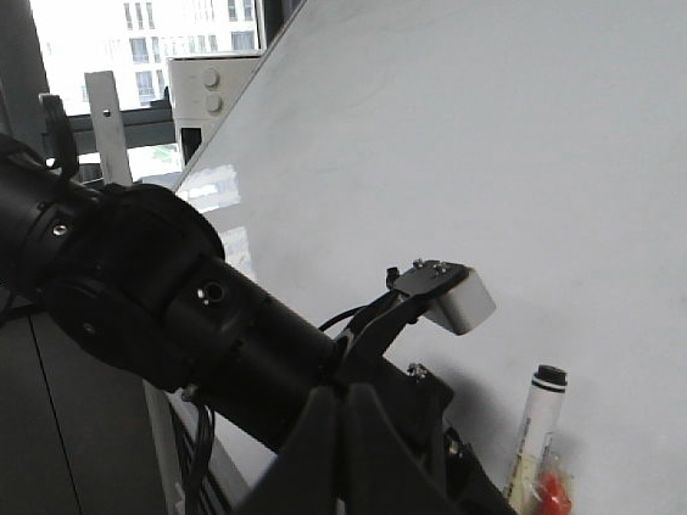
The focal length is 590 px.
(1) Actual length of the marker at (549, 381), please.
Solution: 0.073m.
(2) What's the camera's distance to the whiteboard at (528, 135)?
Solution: 0.445m.
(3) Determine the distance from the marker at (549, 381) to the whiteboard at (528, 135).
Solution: 0.216m.
